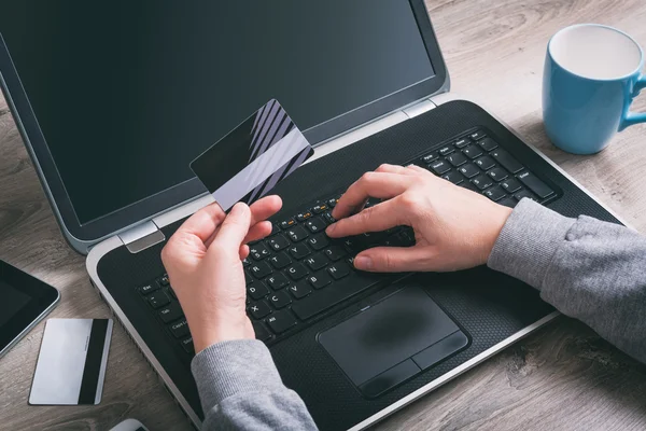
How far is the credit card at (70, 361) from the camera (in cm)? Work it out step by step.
Opposite edges: (70, 318), (70, 405)
Actual size ≈ 9.2 cm
Size in the image = 405 - 318 = 87 px
Focal length ≈ 760 px
Depth = focal length * actual size / size in the image = 760 * 9.2 / 87 = 80.4 cm
